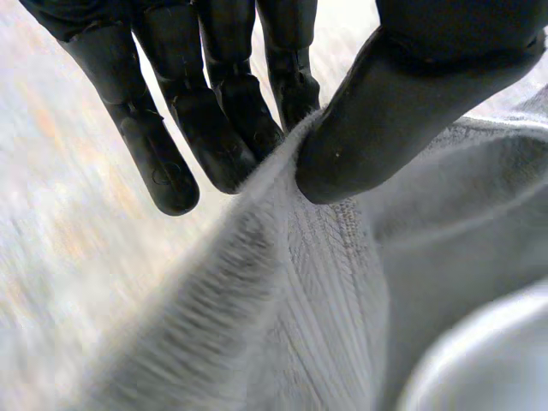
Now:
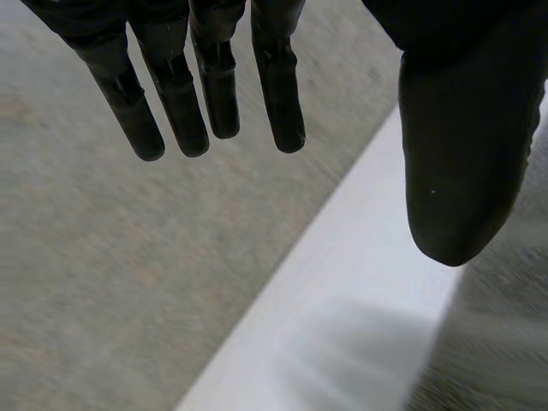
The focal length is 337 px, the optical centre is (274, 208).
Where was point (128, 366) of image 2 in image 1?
out of view
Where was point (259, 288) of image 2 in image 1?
out of view
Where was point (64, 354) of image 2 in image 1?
out of view
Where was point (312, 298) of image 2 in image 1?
out of view
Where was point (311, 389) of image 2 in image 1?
out of view
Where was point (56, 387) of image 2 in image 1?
out of view
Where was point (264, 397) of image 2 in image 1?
out of view
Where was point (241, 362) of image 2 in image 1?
out of view
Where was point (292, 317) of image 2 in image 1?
out of view
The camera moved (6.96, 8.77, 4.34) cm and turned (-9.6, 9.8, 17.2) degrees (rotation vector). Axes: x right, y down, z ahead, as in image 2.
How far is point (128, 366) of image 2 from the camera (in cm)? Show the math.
Same point in image 1: out of view, so can't triangulate
Depth ≈ 43.9 cm
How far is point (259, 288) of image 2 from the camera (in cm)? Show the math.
Same point in image 1: out of view, so can't triangulate
Depth ≈ 51.0 cm
